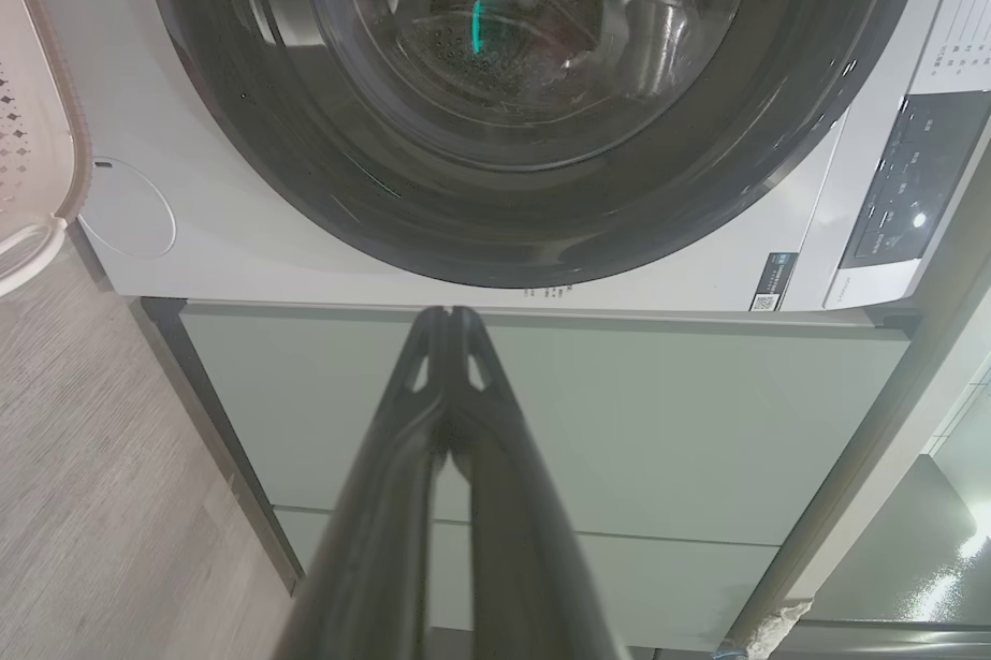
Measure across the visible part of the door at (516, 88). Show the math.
Real span: about 48.1 cm
Endpoints: (194, 88), (861, 88)
Span in the image = 861 - 194 = 667 px
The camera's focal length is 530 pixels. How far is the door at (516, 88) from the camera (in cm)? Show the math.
Distance from the camera = focal length * real span / span in the image = 530 * 48.1 / 667 = 38.2 cm
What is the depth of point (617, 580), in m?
0.901
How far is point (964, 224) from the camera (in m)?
0.473
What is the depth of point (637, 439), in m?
0.675
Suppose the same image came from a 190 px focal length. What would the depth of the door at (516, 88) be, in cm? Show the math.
Distance from the camera = focal length * real span / span in the image = 190 * 48.1 / 667 = 13.7 cm
